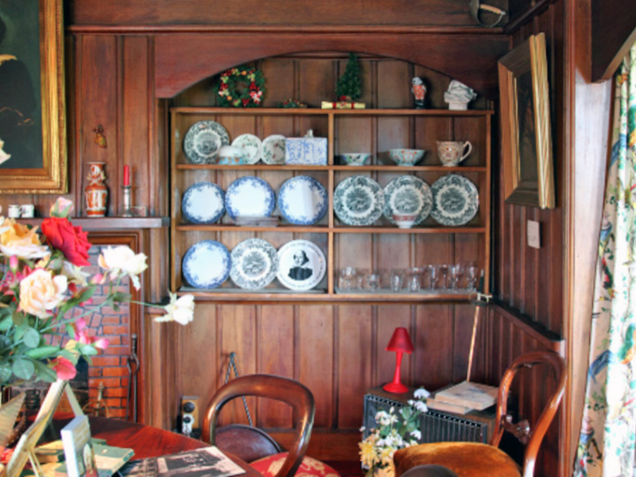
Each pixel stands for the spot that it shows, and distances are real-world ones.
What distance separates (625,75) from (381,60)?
1565 millimetres

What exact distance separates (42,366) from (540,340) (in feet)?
6.17

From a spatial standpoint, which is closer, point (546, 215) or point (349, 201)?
point (546, 215)

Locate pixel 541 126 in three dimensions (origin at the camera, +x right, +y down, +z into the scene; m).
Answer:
(0.85, -0.42, 2.35)

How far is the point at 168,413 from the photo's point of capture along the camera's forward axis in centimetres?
323

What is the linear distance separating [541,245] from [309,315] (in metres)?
1.39

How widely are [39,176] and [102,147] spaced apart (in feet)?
1.08

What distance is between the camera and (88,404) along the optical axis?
311cm

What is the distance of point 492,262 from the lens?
3.35m

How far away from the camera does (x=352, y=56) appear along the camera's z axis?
3271 mm

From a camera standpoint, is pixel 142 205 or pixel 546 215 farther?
pixel 142 205

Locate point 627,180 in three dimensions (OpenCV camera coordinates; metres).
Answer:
(1.07, -0.20, 2.12)

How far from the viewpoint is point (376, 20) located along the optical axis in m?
3.11

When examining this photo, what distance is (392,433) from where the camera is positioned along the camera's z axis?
2.75 m

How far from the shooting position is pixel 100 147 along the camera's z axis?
10.3 feet

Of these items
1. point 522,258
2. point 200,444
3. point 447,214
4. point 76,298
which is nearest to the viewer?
point 76,298

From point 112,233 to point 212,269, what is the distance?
636 millimetres

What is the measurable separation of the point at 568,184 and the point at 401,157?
1173 millimetres

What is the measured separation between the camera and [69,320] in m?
1.25

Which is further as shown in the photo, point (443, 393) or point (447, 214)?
point (447, 214)

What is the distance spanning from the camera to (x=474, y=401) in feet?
9.18

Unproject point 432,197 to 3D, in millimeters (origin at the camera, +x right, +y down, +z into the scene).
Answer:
(644, -229, 3473)

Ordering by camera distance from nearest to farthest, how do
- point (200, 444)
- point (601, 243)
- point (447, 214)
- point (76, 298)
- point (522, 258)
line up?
point (76, 298)
point (200, 444)
point (601, 243)
point (522, 258)
point (447, 214)
